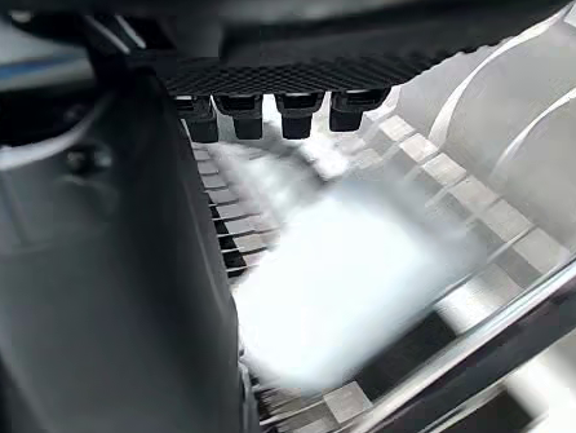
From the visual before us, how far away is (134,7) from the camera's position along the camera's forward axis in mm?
46

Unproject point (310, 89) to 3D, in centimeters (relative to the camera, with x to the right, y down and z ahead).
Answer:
(0.5, -2.9, 8.9)

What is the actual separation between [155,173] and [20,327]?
2.7 centimetres

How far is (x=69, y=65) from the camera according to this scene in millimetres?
45

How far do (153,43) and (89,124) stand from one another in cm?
1.6

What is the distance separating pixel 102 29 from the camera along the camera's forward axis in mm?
48

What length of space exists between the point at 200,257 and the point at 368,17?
0.139 feet

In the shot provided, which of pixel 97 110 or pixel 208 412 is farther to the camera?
pixel 208 412

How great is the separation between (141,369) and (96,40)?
4.5 cm

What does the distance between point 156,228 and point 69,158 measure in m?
0.015

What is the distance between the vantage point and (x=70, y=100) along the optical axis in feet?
0.151

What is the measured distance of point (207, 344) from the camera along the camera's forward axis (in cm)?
6.5

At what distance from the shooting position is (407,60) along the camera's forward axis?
6.5 centimetres

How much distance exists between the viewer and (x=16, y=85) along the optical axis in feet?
0.146

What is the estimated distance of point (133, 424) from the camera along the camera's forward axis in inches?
2.36

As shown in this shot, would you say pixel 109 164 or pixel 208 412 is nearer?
pixel 109 164

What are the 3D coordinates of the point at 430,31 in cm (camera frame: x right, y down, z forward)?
(2.0, -2.6, 5.5)

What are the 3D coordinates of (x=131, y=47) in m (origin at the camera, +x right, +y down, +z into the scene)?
(-0.021, -0.023, 0.052)

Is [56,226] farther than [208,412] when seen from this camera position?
No

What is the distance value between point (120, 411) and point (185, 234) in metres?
0.028

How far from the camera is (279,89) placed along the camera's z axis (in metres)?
0.088
